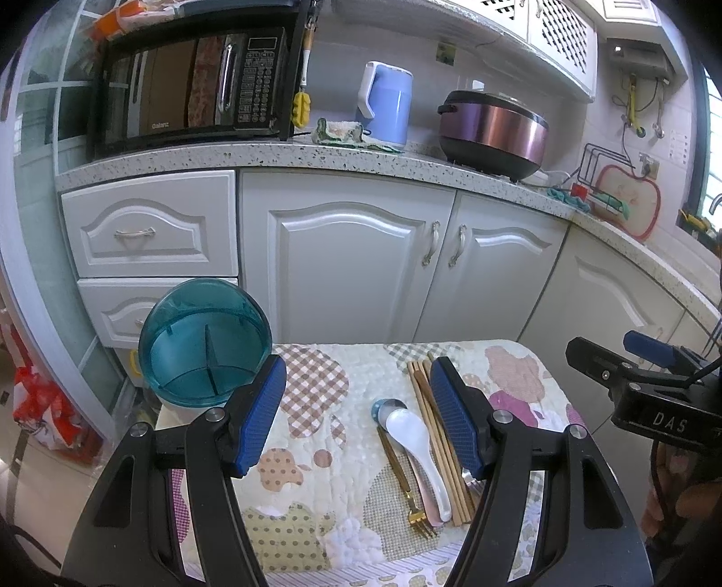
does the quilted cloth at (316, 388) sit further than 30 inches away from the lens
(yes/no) no
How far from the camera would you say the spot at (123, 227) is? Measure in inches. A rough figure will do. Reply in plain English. Maybe 16 inches.
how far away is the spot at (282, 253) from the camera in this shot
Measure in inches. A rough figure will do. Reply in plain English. Looks like 21 inches.
